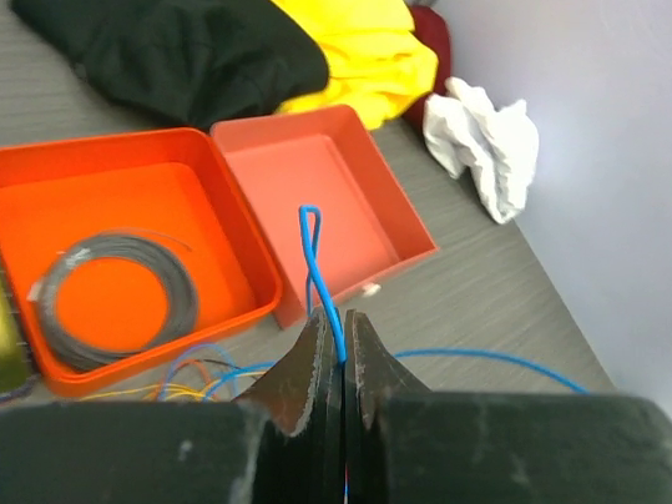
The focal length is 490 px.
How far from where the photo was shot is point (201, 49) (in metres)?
0.473

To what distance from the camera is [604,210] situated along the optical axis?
676 millimetres

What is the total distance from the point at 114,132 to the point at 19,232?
0.134m

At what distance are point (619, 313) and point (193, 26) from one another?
2.182 feet

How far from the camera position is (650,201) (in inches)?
24.72

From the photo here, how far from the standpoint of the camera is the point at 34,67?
0.465m

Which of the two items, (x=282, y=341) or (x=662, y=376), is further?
(x=662, y=376)

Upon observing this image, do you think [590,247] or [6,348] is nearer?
[6,348]

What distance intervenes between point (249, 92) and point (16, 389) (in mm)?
326

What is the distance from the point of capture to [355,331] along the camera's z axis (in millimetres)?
115

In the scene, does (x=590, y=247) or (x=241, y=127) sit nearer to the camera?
(x=241, y=127)

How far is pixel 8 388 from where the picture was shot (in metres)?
0.344

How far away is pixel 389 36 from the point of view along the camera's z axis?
63.9 cm

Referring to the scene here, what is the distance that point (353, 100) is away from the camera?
1.942 feet

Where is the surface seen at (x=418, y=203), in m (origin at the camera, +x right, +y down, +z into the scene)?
(0.108, -0.063, 0.642)

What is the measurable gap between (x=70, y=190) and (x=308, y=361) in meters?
0.408

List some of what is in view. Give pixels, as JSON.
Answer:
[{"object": "blue cable", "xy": [308, 246]}, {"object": "coiled grey wire", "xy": [112, 295]}]

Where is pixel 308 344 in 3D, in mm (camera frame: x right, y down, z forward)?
(-6, 20, 107)
